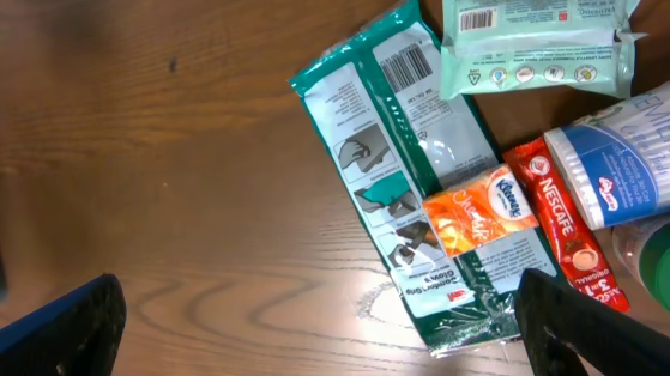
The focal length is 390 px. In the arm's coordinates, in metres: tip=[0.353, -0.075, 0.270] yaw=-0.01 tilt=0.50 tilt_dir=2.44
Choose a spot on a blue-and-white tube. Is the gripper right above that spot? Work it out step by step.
Blue-and-white tube: pixel (634, 165)
Going straight down, the gripper lands at: (431, 170)
Gap right in the picture ≈ 0.124 m
Gap up in the picture ≈ 0.019 m
Picture right, in the arm's axes = (cos(yaw), sin(yaw)) = (cos(-0.01), sin(-0.01)) = (1.000, -0.010)
Picture up, in the arm's axes = (-sin(yaw), cos(yaw)) = (0.010, 1.000)
Move = gap right * picture right + gap up * picture up = 0.124 * (1.000, -0.010) + 0.019 * (0.010, 1.000) = (0.124, 0.018) m
Goal = tip + move = (0.353, -0.075) + (0.124, 0.018) = (0.477, -0.057) m
Distance to move = sqrt(0.124^2 + 0.018^2) = 0.125 m
Lined up (within 0.02 m)? 0.125 >= 0.02, so no
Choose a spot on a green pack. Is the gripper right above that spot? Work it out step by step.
Green pack: pixel (412, 177)
Going straight down, the gripper lands at: (431, 170)
Gap right in the picture ≈ -0.016 m
Gap up in the picture ≈ -0.006 m
Picture right, in the arm's axes = (cos(yaw), sin(yaw)) = (cos(-0.01), sin(-0.01)) = (1.000, -0.010)
Picture up, in the arm's axes = (-sin(yaw), cos(yaw)) = (0.010, 1.000)
Move = gap right * picture right + gap up * picture up = -0.016 * (1.000, -0.010) + (-0.006) * (0.010, 1.000) = (-0.016, -0.006) m
Goal = tip + move = (0.353, -0.075) + (-0.016, -0.006) = (0.337, -0.081) m
Distance to move = sqrt((-0.016)^2 + (-0.006)^2) = 0.017 m
Lined up (within 0.02 m)? 0.017 < 0.02, so yes
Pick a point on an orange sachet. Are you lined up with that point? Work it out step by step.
Orange sachet: pixel (478, 206)
Going straight down, the gripper lands at: (431, 170)
Gap right in the picture ≈ 0.039 m
Gap up in the picture ≈ -0.022 m
Picture right, in the arm's axes = (cos(yaw), sin(yaw)) = (cos(-0.01), sin(-0.01)) = (1.000, -0.010)
Picture up, in the arm's axes = (-sin(yaw), cos(yaw)) = (0.010, 1.000)
Move = gap right * picture right + gap up * picture up = 0.039 * (1.000, -0.010) + (-0.022) * (0.010, 1.000) = (0.039, -0.022) m
Goal = tip + move = (0.353, -0.075) + (0.039, -0.022) = (0.392, -0.097) m
Distance to move = sqrt(0.039^2 + (-0.022)^2) = 0.045 m
Lined up (within 0.02 m)? 0.045 >= 0.02, so no
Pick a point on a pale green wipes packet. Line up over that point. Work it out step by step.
Pale green wipes packet: pixel (538, 46)
Going straight down, the gripper lands at: (431, 170)
Gap right in the picture ≈ 0.074 m
Gap up in the picture ≈ 0.100 m
Picture right, in the arm's axes = (cos(yaw), sin(yaw)) = (cos(-0.01), sin(-0.01)) = (1.000, -0.010)
Picture up, in the arm's axes = (-sin(yaw), cos(yaw)) = (0.010, 1.000)
Move = gap right * picture right + gap up * picture up = 0.074 * (1.000, -0.010) + 0.100 * (0.010, 1.000) = (0.075, 0.099) m
Goal = tip + move = (0.353, -0.075) + (0.075, 0.099) = (0.428, 0.024) m
Distance to move = sqrt(0.075^2 + 0.099^2) = 0.124 m
Lined up to begin with (within 0.02 m)? 0.124 >= 0.02, so no
